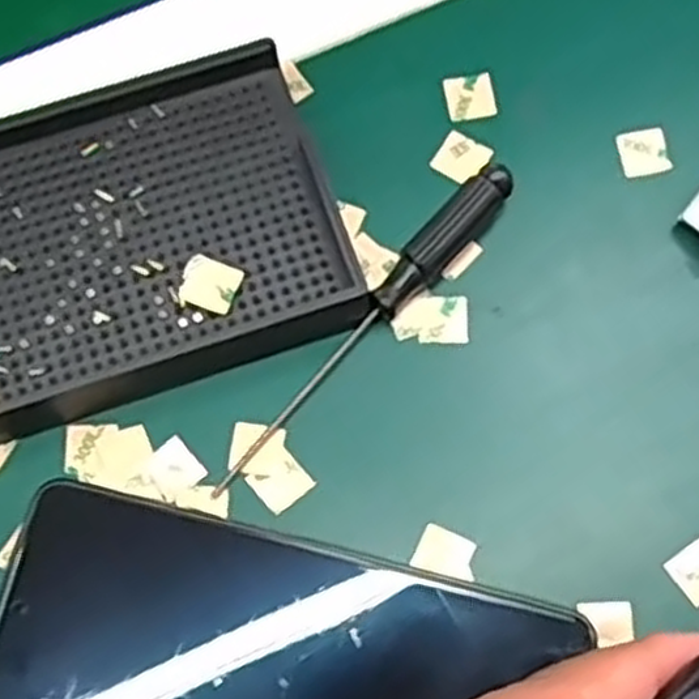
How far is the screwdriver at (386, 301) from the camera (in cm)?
29.7
